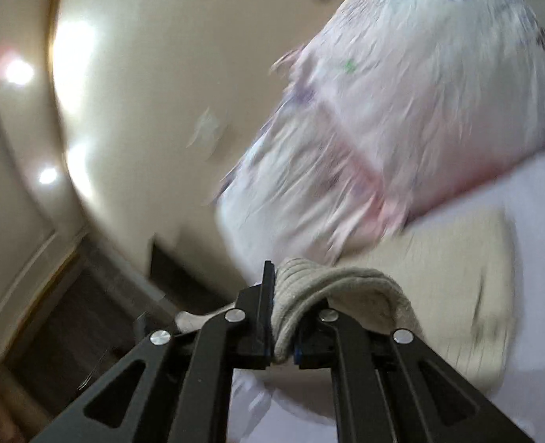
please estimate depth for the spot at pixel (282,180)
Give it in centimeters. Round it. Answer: I'd estimate 49 cm.
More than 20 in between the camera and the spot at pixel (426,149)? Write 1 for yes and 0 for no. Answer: 0
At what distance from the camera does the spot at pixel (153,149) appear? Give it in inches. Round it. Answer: That's 35 in.
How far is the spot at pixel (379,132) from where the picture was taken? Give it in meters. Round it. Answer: I'd estimate 0.31 m.
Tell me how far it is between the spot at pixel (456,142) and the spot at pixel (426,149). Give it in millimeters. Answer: That's roughly 46 mm.
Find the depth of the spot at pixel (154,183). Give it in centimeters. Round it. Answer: Somewhere near 105 cm.
